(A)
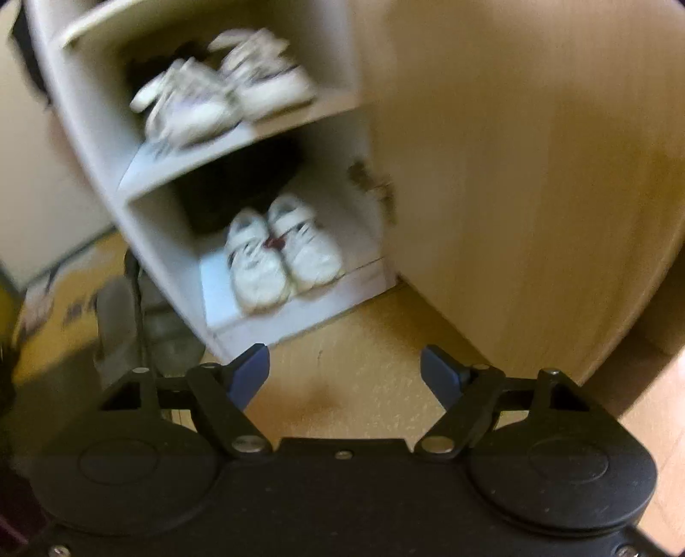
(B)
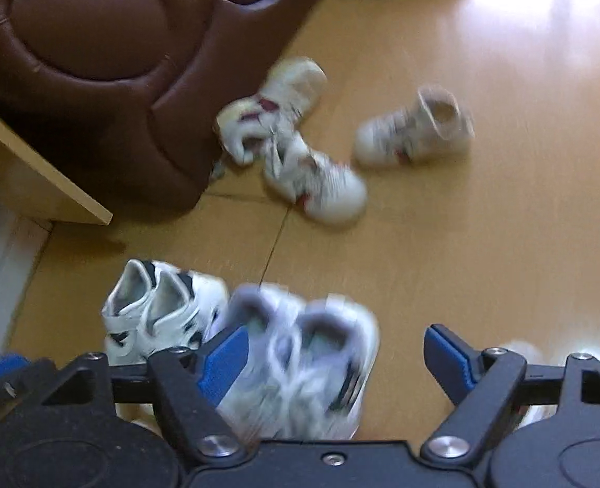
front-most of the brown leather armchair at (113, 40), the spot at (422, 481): spot at (422, 481)
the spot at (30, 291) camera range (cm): 56.9
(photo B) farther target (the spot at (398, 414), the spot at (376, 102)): spot at (376, 102)
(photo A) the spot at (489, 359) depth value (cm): 29.2
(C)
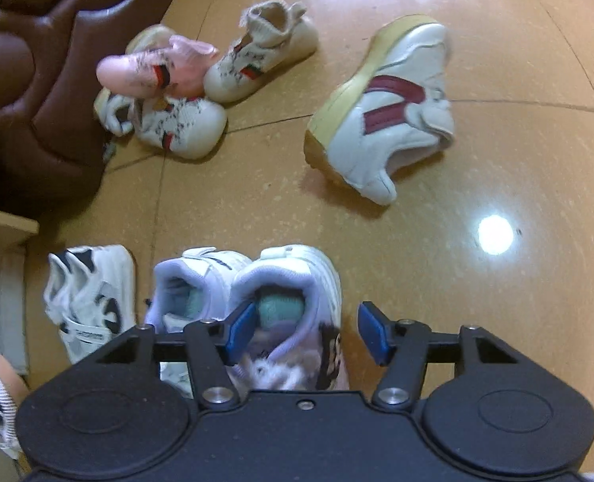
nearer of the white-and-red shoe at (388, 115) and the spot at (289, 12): white-and-red shoe at (388, 115)
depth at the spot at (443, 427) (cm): 4.3
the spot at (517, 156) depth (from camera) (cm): 17.0
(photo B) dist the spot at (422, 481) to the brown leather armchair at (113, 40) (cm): 43.6
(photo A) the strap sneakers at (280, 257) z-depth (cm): 41.0
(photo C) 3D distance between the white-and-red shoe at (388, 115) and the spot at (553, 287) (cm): 16.4
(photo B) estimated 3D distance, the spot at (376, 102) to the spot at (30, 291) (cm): 64.7
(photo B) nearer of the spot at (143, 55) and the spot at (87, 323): spot at (143, 55)
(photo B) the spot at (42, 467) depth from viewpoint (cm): 4.6
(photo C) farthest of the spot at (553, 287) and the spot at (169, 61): spot at (169, 61)
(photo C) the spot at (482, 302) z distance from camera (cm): 16.6
